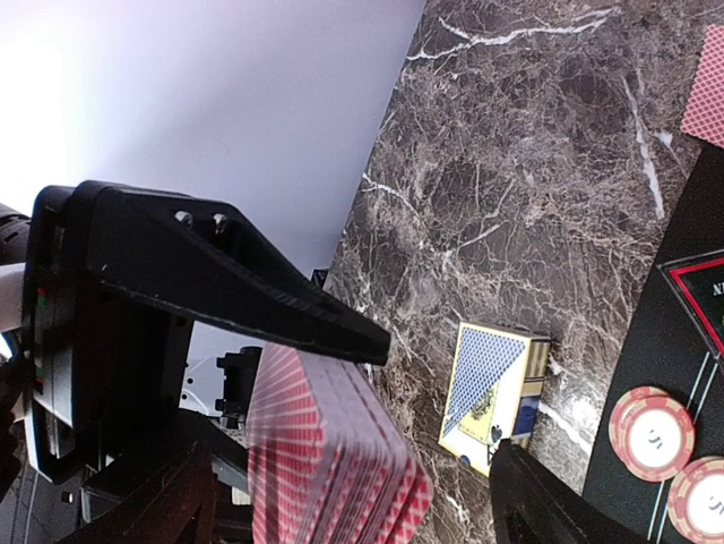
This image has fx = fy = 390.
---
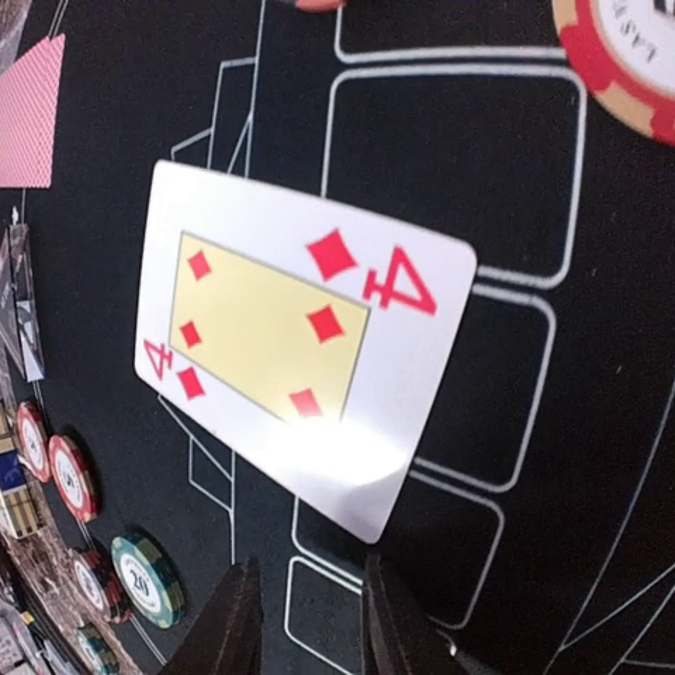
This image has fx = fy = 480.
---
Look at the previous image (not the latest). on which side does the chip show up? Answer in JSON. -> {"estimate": "right"}
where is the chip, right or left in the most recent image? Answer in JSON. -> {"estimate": "left"}
